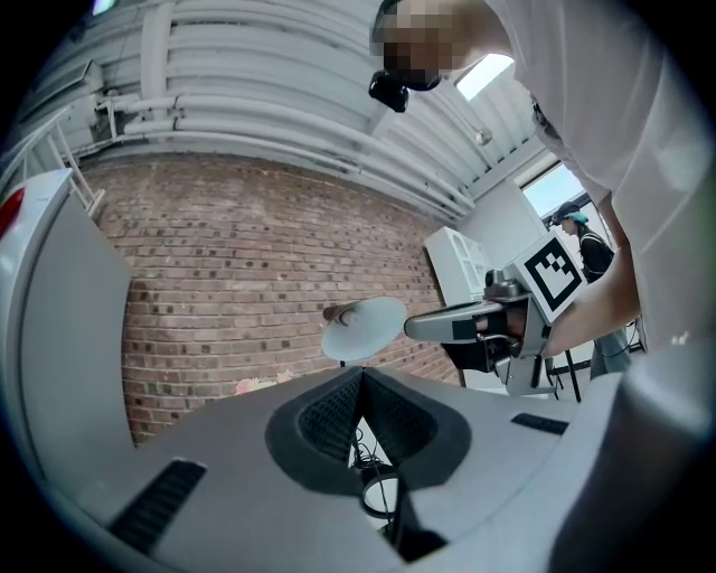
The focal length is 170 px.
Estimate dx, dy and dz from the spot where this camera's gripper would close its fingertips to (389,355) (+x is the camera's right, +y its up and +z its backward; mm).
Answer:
(181, -409, -917)

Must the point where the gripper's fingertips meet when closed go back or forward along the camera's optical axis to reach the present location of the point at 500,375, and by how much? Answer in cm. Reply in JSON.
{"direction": "forward", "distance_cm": 2.3}

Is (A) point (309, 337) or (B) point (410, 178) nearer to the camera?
(A) point (309, 337)

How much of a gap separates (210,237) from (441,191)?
2.425m

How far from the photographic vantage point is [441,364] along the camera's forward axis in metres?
1.224

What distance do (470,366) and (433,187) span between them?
7.397ft

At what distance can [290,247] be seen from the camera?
968 mm

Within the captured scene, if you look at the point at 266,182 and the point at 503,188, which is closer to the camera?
the point at 266,182

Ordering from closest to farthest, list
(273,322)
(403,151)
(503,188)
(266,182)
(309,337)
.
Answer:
(273,322), (309,337), (266,182), (403,151), (503,188)

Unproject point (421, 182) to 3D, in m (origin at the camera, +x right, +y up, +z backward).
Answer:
(0.698, 1.154, -1.716)

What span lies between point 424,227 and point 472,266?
0.794 meters

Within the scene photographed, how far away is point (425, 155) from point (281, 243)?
202.4 cm

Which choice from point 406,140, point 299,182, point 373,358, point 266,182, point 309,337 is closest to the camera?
point 309,337

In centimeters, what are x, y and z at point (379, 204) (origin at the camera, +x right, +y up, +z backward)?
(20.2, 82.0, -165.0)

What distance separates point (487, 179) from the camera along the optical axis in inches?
79.69

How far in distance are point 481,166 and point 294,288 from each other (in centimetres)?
299.6

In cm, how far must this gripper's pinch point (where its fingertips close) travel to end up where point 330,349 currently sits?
16.3

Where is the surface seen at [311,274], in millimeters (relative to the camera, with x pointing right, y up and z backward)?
(-287, 51, -974)

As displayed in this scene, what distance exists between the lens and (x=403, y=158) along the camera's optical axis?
4.480ft

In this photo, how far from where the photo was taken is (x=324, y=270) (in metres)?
1.032

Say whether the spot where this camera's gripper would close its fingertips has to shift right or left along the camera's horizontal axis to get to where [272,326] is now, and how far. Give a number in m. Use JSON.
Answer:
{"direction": "left", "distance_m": 0.438}

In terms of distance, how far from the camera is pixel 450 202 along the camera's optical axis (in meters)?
2.009

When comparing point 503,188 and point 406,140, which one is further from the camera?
point 503,188

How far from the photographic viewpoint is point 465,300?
4.188 ft

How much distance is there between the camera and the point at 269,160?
1148 mm

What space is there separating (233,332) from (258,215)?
0.718m

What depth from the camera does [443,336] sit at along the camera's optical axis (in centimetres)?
16.5
